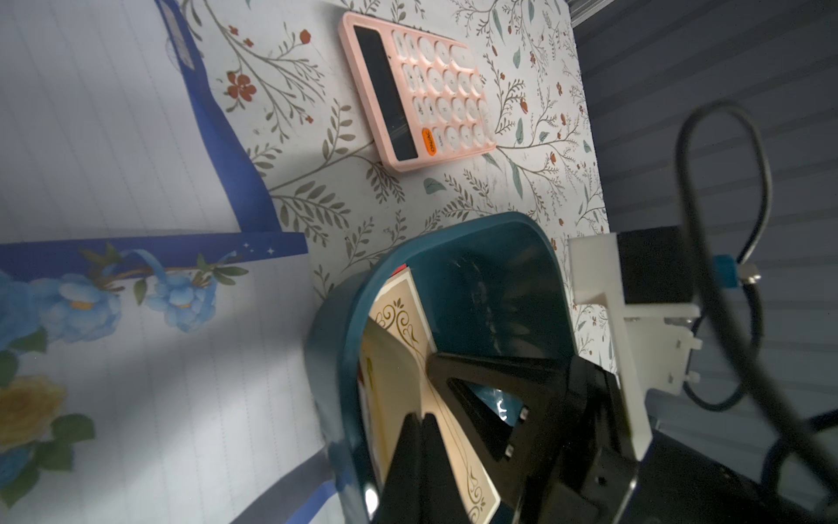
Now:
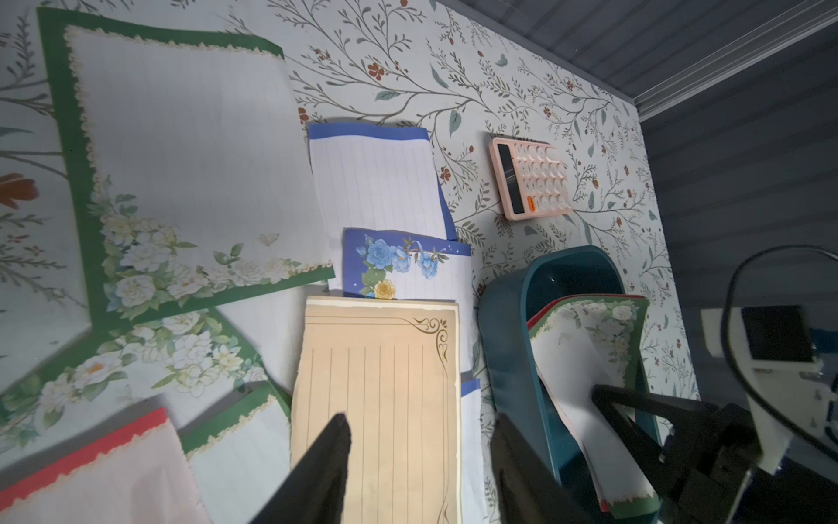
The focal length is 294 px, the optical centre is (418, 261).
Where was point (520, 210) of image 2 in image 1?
[409, 153]
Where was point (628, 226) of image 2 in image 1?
[563, 163]
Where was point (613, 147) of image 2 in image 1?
[543, 56]
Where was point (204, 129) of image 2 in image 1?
out of view
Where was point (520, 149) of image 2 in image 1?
[402, 43]
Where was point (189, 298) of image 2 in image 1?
out of view
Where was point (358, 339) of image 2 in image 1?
out of view
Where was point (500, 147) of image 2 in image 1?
[362, 34]
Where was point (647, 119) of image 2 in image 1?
[581, 23]
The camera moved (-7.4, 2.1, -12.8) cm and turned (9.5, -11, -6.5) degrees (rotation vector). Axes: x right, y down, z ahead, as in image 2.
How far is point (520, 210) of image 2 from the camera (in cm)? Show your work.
In image 1: (409, 153)
Lens distortion: small
With the camera's turn undone = (409, 153) rotated by (-9.5, 11, 6.5) degrees = (474, 207)
Disparity in x = 474 − 520 = -46 px
Pixels from centre = 474 − 418 = 56 px
Depth = (focal length × move right − pixels from centre × move ahead) / disparity = (294 × (-7.4) − 56 × (-12.8)) / (-46) = (-2175.6 − (-716.8)) / (-46) = -1458.8 / (-46) = 31.7 cm
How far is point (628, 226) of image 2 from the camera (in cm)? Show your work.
In image 1: (563, 163)
Lens distortion: small
With the camera's turn undone = (563, 163) rotated by (-9.5, 11, 6.5) degrees = (643, 228)
Disparity in x = 643 − 628 = 15 px
Pixels from centre = 643 − 418 = 225 px
Depth = (focal length × move right − pixels from centre × move ahead) / disparity = (294 × (-7.4) − 225 × (-12.8)) / 15 = (-2175.6 − (-2880)) / 15 = 704.4 / 15 = 47.0 cm
